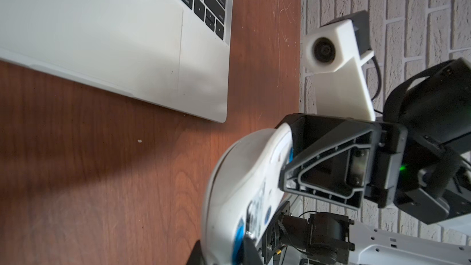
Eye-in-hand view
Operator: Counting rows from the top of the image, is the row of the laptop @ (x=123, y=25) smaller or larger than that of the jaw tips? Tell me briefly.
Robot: The row number is smaller for the laptop @ (x=123, y=25).
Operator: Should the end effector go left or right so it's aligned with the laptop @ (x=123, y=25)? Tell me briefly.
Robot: Easy: left.
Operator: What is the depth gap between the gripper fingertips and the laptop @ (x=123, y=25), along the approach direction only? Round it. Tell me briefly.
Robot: The laptop @ (x=123, y=25) is 0.08 m ahead.
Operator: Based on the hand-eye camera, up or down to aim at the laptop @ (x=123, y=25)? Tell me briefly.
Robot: Up, as the camera sees it.
